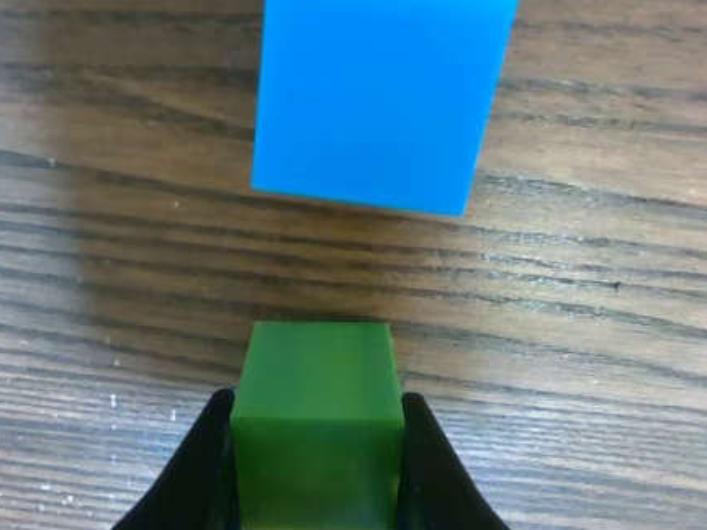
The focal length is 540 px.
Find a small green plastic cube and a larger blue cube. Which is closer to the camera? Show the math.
Small green plastic cube: pixel (316, 411), depth ~ 8.1 cm
Larger blue cube: pixel (387, 31), depth ~ 5.9 cm
Depths: 5.9 < 8.1
Closer to the camera: larger blue cube
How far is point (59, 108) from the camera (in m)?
0.089
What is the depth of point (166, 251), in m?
0.098
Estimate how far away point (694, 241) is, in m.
0.093
